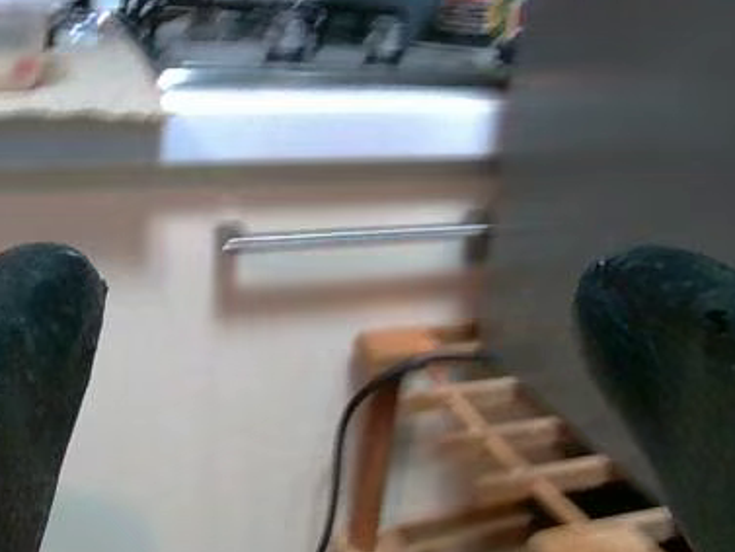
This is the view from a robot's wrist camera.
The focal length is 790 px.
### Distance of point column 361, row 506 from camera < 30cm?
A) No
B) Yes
A)

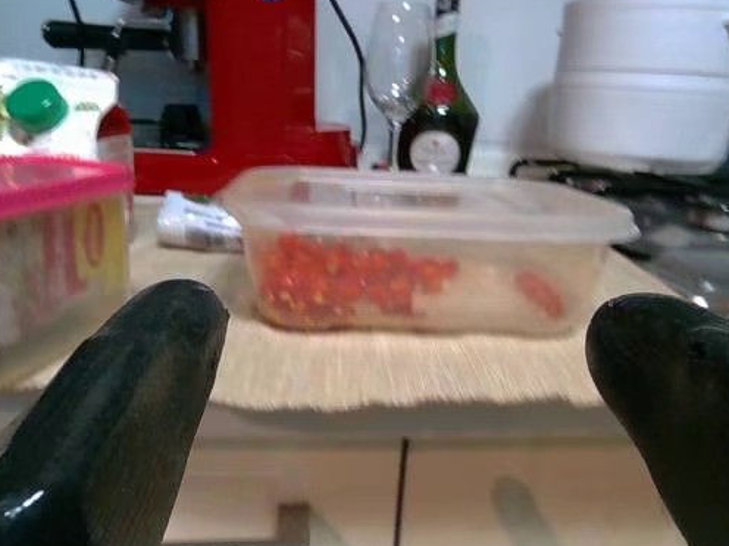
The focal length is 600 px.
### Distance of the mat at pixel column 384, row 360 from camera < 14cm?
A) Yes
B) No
B)

